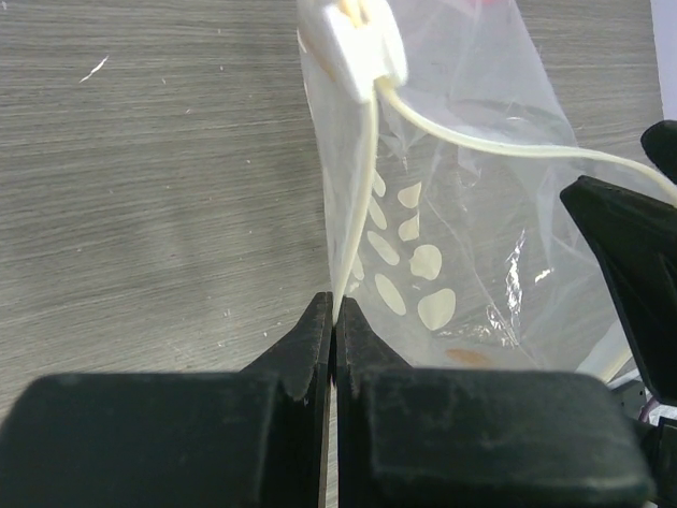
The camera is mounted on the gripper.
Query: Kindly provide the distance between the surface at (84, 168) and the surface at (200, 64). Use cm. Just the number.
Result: 10.9
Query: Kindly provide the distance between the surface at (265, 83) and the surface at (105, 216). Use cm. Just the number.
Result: 15.2
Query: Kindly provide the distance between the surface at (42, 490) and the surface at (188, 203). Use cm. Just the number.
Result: 28.6
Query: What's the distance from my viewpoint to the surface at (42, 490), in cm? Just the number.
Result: 2.9
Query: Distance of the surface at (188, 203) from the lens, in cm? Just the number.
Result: 29.7
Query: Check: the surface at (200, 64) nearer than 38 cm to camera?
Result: yes
